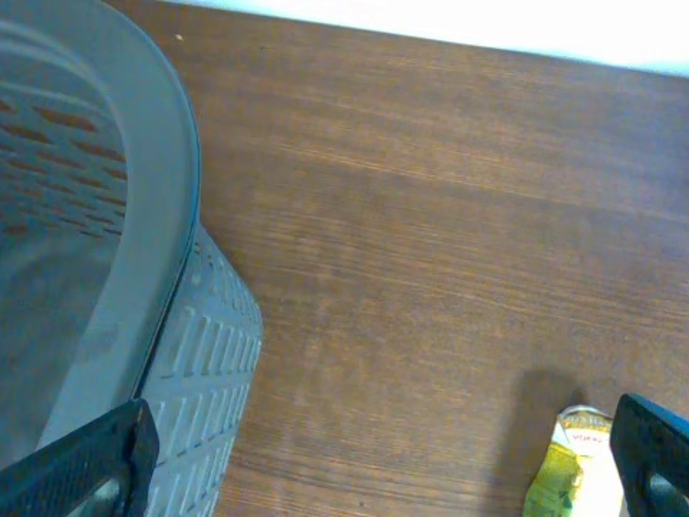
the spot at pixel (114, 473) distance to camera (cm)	8.6
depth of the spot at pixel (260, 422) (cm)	38.1
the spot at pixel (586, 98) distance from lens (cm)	42.5
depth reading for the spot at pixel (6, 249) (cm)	40.7
